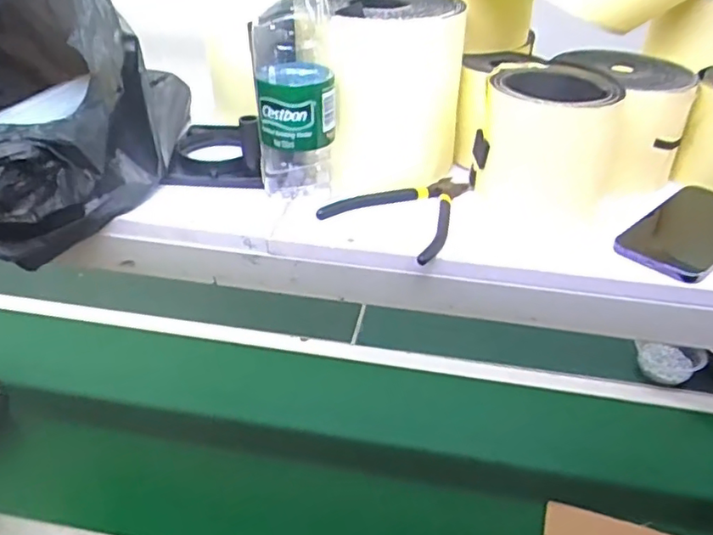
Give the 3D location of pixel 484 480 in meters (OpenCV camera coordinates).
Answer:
(0.192, 0.319, 0.923)

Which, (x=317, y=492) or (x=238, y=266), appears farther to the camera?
(x=317, y=492)

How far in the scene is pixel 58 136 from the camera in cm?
48.0

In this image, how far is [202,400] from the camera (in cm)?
157.6

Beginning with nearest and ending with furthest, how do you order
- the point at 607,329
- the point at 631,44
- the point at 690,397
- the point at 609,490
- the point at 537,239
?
the point at 607,329 < the point at 537,239 < the point at 631,44 < the point at 609,490 < the point at 690,397

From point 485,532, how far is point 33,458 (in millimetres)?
766

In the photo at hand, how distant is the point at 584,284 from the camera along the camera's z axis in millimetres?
474

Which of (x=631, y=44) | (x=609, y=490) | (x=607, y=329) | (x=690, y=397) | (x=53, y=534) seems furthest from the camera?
(x=690, y=397)

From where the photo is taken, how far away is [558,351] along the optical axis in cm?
112.6

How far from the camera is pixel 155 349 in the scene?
5.132 feet

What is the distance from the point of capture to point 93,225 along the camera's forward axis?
526mm

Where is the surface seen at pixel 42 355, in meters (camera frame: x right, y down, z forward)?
(-0.778, 0.218, 1.527)

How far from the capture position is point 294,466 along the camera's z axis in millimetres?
1045

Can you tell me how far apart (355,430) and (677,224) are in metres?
1.01

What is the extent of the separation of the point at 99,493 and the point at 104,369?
55.9 cm

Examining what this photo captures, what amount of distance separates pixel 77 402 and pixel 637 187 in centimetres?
95.9

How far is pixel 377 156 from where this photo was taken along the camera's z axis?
55.1 cm

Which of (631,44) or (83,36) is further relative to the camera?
(631,44)

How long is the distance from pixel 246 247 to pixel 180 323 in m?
0.76

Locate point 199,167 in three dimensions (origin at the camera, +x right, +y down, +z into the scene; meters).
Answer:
(-0.157, -0.099, 0.612)

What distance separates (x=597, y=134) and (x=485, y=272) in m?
0.16

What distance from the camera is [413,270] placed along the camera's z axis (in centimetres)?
48.7
